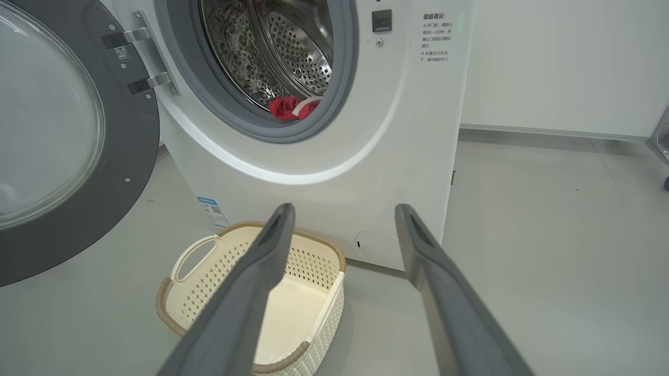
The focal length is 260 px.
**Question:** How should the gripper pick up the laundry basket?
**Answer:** Grip it by the rim or a side handle and lift it gently, keeping it level.

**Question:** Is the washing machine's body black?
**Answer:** No, it's white.

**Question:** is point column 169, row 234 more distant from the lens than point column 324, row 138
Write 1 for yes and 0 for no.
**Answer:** 1

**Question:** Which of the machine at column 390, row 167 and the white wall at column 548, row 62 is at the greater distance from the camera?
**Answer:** The white wall.

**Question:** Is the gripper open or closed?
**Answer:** It's open.

